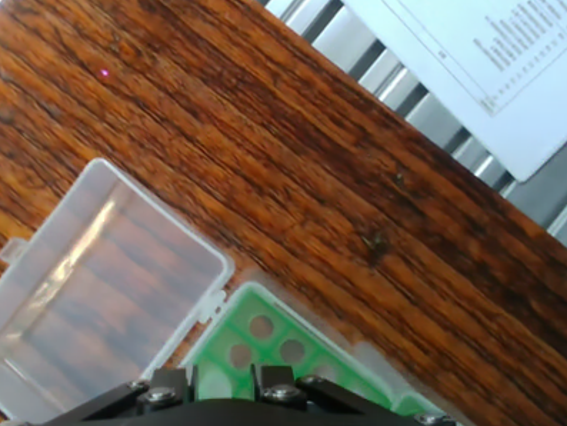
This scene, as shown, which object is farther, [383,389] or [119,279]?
[119,279]

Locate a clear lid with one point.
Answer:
(90, 303)

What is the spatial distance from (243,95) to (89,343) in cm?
19.4

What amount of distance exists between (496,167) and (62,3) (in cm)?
30.8

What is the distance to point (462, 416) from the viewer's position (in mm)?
437

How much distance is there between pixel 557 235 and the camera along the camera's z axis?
44.1 centimetres

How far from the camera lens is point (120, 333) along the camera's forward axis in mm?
423

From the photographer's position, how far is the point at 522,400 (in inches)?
17.29

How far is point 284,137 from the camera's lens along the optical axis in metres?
0.429

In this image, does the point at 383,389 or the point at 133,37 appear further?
the point at 133,37

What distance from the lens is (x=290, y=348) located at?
0.969ft

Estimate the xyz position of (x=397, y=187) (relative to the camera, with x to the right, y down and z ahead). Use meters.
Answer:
(0.075, -0.017, 0.433)

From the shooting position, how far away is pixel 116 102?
1.388 feet

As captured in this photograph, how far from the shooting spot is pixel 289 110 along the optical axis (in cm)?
42.9

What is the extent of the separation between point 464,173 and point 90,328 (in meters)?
0.267

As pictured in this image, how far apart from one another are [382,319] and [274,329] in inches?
6.14

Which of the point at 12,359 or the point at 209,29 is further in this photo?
the point at 209,29

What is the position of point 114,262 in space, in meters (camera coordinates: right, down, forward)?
(-0.112, 0.033, 0.422)
